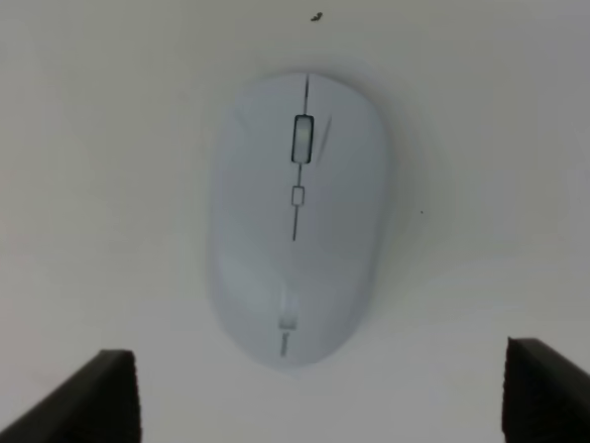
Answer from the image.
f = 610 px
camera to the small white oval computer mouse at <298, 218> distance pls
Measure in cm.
22.5 centimeters

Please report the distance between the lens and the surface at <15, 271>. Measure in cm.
22.8 centimeters

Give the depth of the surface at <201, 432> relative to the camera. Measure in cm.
23.8 centimeters

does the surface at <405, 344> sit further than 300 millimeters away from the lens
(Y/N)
N

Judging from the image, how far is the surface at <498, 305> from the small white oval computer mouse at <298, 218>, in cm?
8.3 centimeters

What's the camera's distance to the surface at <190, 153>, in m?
0.224 meters

